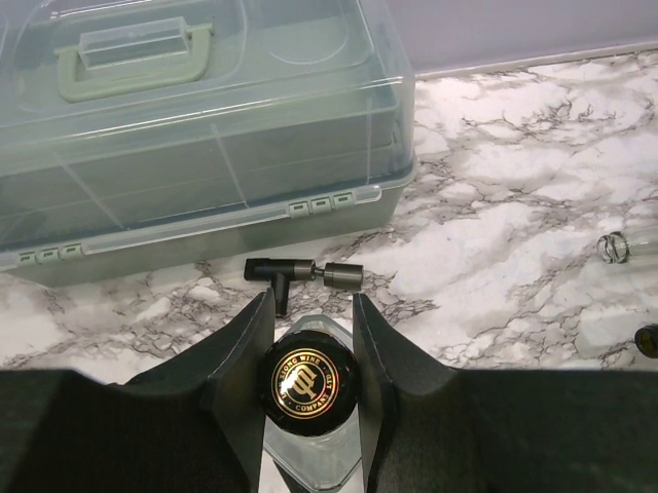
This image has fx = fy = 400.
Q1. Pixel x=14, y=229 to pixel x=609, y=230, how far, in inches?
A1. about 23.2 in

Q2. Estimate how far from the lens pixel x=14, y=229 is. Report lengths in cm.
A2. about 33.1 cm

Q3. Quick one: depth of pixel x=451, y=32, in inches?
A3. about 20.6 in

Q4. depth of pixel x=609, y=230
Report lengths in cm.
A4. about 45.1 cm

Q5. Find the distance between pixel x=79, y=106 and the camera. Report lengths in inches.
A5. about 11.2 in

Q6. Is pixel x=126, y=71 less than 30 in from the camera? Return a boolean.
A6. true

